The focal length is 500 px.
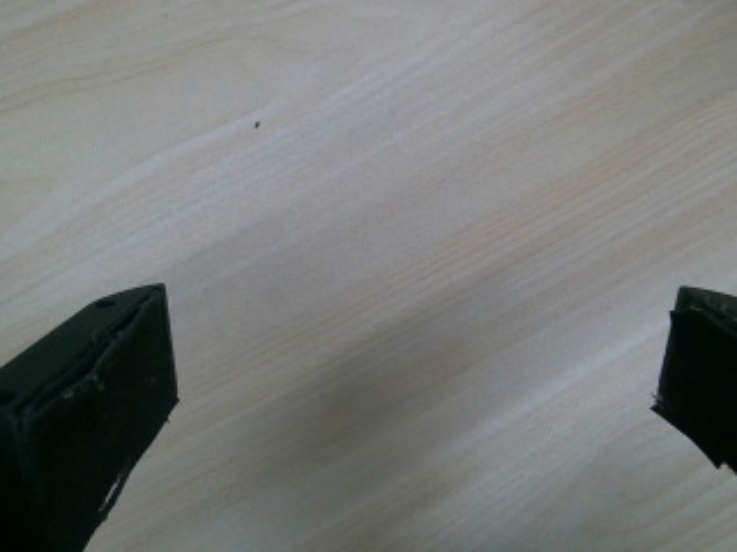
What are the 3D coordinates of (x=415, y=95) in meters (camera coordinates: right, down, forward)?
(0.016, -0.061, 0.168)

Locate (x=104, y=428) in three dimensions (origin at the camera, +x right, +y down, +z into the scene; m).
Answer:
(-0.037, 0.022, 0.070)

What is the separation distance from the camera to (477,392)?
0.494 feet

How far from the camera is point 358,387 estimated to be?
14.9 cm

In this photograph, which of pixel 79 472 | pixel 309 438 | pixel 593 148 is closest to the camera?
pixel 79 472

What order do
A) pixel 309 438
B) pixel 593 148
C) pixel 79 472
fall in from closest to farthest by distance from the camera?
pixel 79 472
pixel 309 438
pixel 593 148

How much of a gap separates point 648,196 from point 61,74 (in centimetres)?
19.9

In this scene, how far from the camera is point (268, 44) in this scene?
16.9cm

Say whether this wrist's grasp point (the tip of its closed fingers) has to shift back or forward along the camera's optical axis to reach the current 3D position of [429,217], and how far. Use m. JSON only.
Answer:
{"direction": "forward", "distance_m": 0.047}

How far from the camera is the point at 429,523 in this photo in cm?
14.3

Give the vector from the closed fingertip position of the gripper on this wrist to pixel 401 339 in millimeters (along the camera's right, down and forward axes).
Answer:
(0, 12, 39)

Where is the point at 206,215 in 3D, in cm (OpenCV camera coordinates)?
(-5.1, -1.9, 15.7)

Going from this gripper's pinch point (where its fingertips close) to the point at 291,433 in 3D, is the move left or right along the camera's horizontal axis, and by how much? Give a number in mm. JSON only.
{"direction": "left", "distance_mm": 33}

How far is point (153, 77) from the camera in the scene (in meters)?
0.166

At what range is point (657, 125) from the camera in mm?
170

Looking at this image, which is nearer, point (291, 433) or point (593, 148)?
point (291, 433)

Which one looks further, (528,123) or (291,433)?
(528,123)

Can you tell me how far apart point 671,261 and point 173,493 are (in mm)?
169

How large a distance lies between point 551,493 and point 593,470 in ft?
0.047

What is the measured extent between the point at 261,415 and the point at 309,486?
0.97 inches

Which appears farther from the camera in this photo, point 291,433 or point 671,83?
point 671,83

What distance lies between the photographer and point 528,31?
175mm

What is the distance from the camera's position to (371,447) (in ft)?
0.480

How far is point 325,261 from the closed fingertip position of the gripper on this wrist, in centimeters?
5.0

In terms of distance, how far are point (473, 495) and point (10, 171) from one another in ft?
0.571

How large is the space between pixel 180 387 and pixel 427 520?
0.267 ft

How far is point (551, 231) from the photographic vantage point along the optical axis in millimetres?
161
